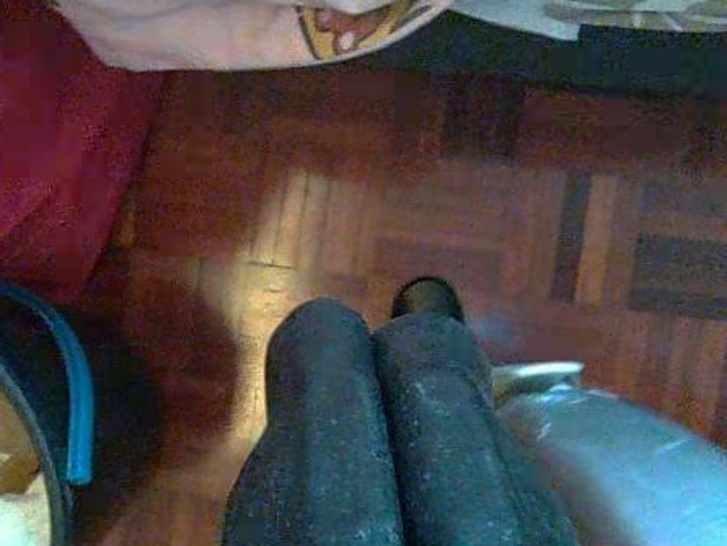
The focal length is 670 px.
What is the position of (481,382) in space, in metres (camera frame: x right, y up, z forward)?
(0.014, -0.013, 0.076)

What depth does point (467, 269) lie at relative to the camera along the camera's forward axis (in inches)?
26.28

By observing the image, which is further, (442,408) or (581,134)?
(581,134)

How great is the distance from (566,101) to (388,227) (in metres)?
0.213

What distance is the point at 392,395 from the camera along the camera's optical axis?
7.4 cm

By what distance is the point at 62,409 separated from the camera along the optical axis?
455mm

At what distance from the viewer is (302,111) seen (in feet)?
2.161

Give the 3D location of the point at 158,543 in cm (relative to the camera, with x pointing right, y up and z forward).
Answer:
(-21.9, -29.0, 67.1)

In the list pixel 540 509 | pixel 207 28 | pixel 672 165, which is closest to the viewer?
pixel 540 509

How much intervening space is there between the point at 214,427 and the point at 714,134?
0.578 meters

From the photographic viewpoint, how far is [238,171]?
2.175 ft

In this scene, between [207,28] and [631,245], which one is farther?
[631,245]

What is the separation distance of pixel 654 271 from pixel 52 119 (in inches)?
21.89

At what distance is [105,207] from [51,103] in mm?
130

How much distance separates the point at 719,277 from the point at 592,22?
33.8 centimetres

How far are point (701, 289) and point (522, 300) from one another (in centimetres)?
17.3

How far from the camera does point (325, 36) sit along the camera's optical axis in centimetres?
37.7

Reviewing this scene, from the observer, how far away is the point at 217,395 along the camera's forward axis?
671mm

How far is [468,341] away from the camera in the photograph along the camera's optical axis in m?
0.089

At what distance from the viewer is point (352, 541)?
0.054m

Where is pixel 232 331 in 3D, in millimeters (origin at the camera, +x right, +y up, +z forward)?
(-136, -62, 669)

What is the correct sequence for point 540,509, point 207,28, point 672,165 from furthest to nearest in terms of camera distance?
point 672,165, point 207,28, point 540,509

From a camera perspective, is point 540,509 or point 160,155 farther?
point 160,155
